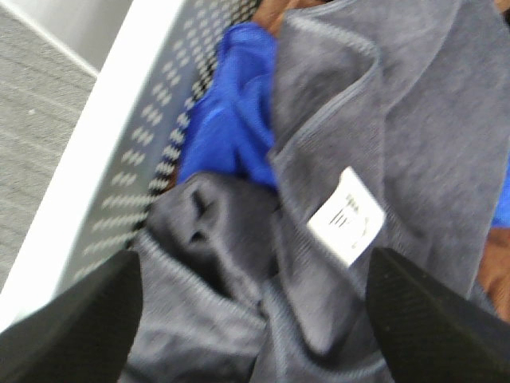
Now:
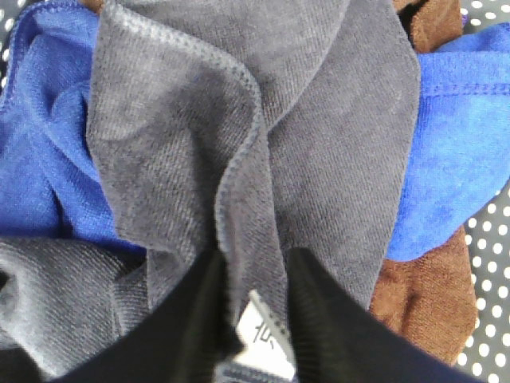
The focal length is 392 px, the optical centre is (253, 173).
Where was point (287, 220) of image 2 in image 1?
[407, 177]
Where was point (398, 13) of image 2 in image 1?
[502, 13]
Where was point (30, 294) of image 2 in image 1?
[226, 212]
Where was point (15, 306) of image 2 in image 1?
[216, 219]
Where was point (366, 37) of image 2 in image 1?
[474, 32]
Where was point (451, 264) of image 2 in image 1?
out of view
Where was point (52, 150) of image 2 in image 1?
[238, 121]
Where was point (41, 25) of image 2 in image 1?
[233, 40]
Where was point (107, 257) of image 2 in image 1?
[272, 196]
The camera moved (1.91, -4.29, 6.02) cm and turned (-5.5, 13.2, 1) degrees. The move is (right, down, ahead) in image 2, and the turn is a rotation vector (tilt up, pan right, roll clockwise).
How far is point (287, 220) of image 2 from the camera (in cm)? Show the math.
In image 1: (407, 177)
Lens distortion: small
With the camera's turn undone = (407, 177) rotated by (5.5, -13.2, -1) degrees = (310, 138)
Parallax in y = 138 - 220 = -82 px
Pixels from centre = 138 - 173 = -35 px
Depth = (focal length × move down - pixels from centre × move ahead) / parallax = (392 × (-4.29) - (-35) × 6.02) / (-82) = (-1681.68 - (-210.7)) / (-82) = -1470.98 / (-82) = 17.9 cm
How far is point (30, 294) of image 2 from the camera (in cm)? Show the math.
In image 1: (226, 212)
Lens distortion: small
With the camera's turn undone = (226, 212) rotated by (5.5, -13.2, -1) degrees = (133, 176)
Parallax in y = 176 - 294 = -118 px
Pixels from centre = 176 - 173 = 3 px
Depth = (focal length × move down - pixels from centre × move ahead) / parallax = (392 × (-4.29) - 3 × 6.02) / (-118) = (-1681.68 - 18.06) / (-118) = -1699.74 / (-118) = 14.4 cm
